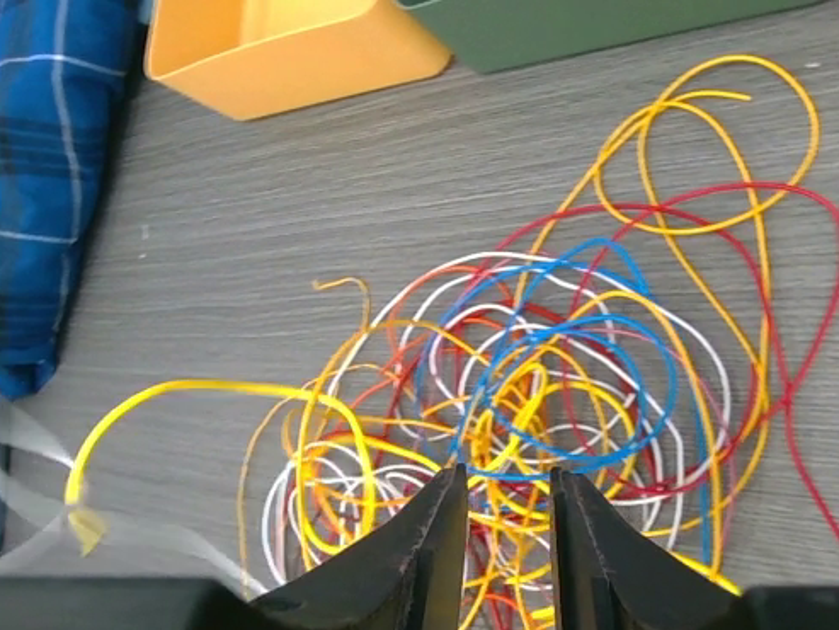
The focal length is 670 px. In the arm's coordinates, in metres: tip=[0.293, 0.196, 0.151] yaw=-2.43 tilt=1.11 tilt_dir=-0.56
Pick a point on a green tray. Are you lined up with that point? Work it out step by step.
Green tray: pixel (494, 34)
Going straight down, the gripper lands at: (680, 499)
Offset right in the picture ≈ -0.068 m
Offset up in the picture ≈ 0.204 m
Picture right, in the arm's axes = (cos(yaw), sin(yaw)) = (cos(-2.43), sin(-2.43)) = (-0.757, -0.653)
Picture up, in the arm's axes = (-sin(yaw), cos(yaw)) = (0.653, -0.757)
Move = offset right × picture right + offset up × picture up = -0.068 × (-0.757, -0.653) + 0.204 × (0.653, -0.757) = (0.185, -0.110) m
New position = tip + move = (0.293, 0.196) + (0.185, -0.110) = (0.478, 0.086) m
Length of the move = √(0.185² + (-0.110)²) = 0.215 m
Lined up (within 0.02 m)? 0.215 ≥ 0.02, so no
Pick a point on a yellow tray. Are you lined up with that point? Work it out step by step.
Yellow tray: pixel (249, 58)
Going straight down, the gripper lands at: (680, 499)
Offset right in the picture ≈ -0.204 m
Offset up in the picture ≈ 0.227 m
Picture right, in the arm's axes = (cos(yaw), sin(yaw)) = (cos(-2.43), sin(-2.43)) = (-0.757, -0.653)
Picture up, in the arm's axes = (-sin(yaw), cos(yaw)) = (0.653, -0.757)
Move = offset right × picture right + offset up × picture up = -0.204 × (-0.757, -0.653) + 0.227 × (0.653, -0.757) = (0.303, -0.039) m
New position = tip + move = (0.293, 0.196) + (0.303, -0.039) = (0.596, 0.157) m
Length of the move = √(0.303² + (-0.039)²) = 0.305 m
Lined up (within 0.02 m)? 0.305 ≥ 0.02, so no
